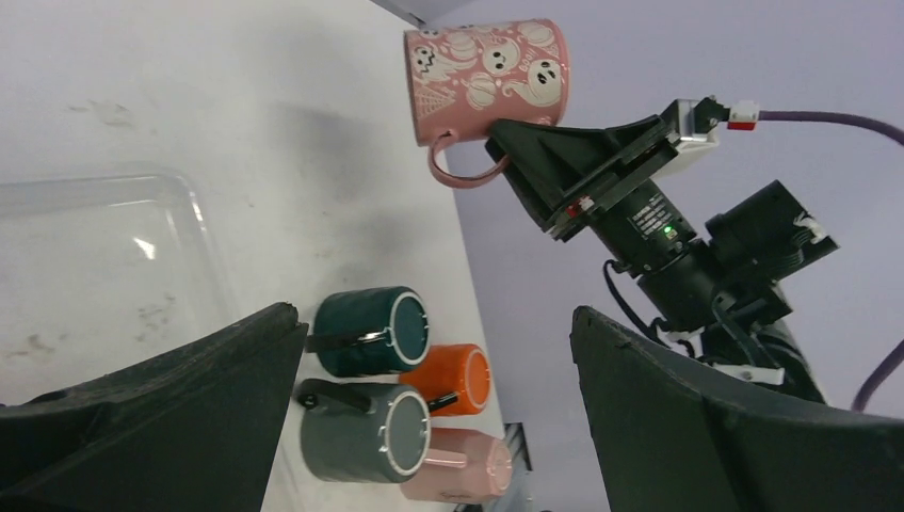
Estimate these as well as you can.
In a pixel editor, which arrow, left or right, would you hold to drag a marker placed on the pink mug at (x=487, y=69) over to the handle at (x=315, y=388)? -> Left
If the robot grabbed the pink mug at (x=487, y=69) when it meant to grab the handle, did it err to the right or left? -> Right
